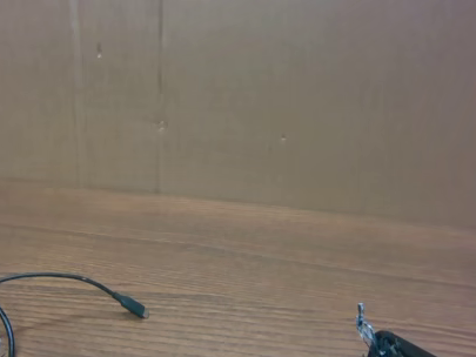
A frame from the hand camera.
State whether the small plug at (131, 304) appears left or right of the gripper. left
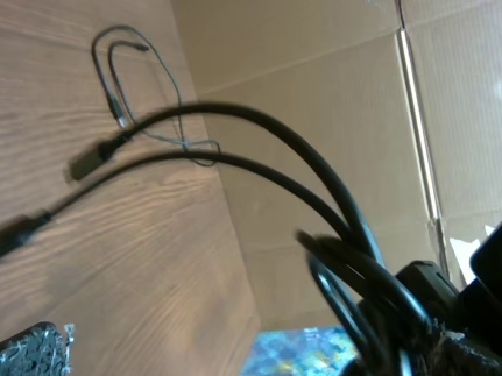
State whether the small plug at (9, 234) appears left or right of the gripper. left
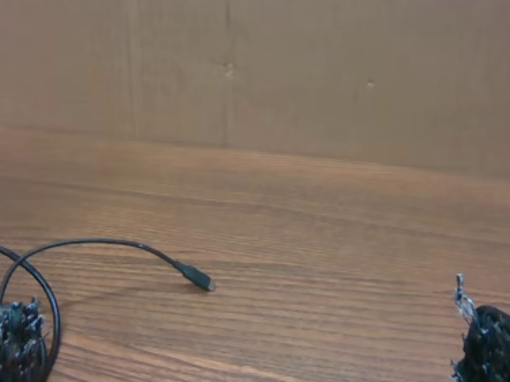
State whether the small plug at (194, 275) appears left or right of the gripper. left
